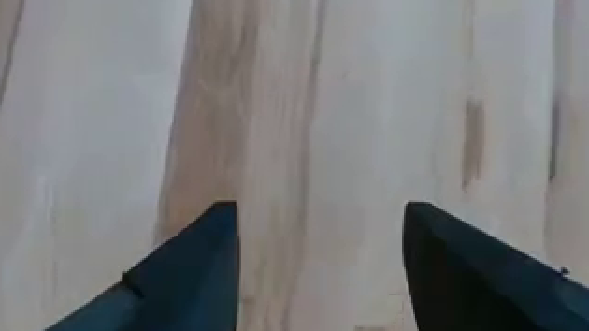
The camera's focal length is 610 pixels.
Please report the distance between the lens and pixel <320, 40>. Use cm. Its depth is about 27.7 centimeters.
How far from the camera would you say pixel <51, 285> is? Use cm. I'd say 23.7 centimeters.
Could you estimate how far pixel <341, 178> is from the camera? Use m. Roughly 0.272 meters from the viewpoint.
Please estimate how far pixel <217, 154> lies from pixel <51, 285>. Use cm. Around 8.4 centimeters, point to point.
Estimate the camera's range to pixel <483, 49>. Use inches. Its depth is about 11.7 inches.
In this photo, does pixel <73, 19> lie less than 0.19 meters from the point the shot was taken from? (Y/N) N
